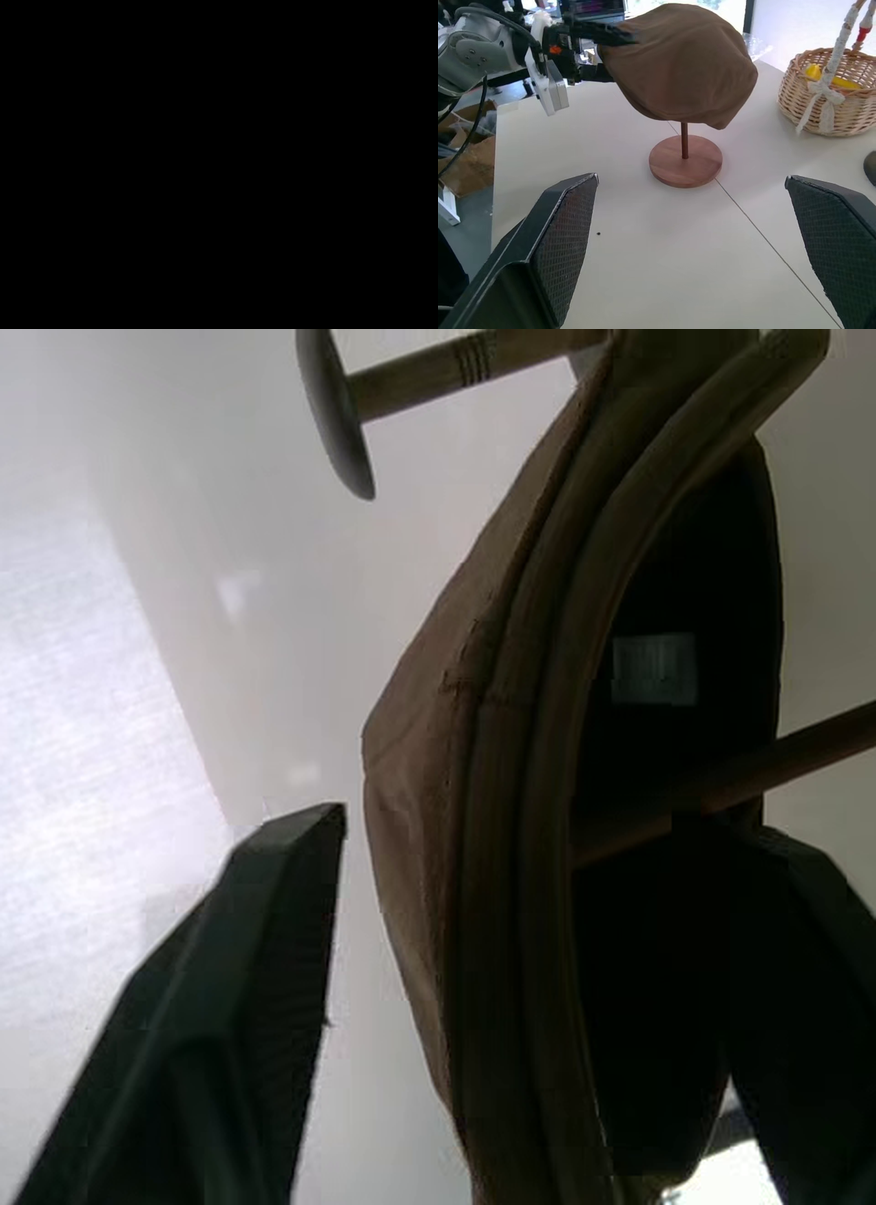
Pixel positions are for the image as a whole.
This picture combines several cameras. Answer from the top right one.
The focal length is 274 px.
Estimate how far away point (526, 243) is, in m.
0.06
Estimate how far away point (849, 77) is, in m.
0.61
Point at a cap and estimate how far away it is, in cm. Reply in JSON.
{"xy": [681, 62], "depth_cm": 32.9}
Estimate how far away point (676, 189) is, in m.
0.46
